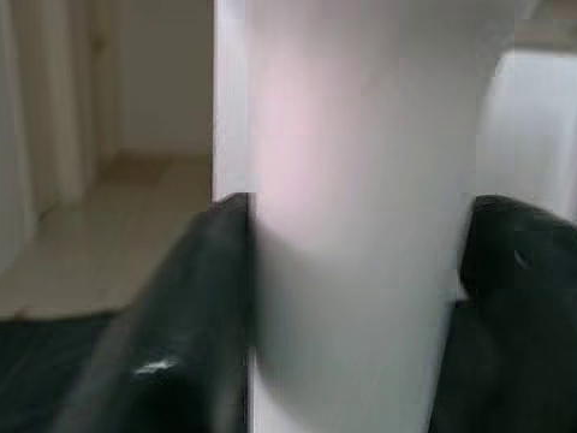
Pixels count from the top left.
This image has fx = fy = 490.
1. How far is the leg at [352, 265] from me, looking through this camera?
0.074 metres
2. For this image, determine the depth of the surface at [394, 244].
0.072 metres
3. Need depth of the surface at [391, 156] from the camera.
0.067 metres
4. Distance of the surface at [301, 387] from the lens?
0.086 metres
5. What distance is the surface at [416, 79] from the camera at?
0.061 metres
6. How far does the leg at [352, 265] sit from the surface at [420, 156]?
0.019 metres
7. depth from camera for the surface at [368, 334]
0.079 metres
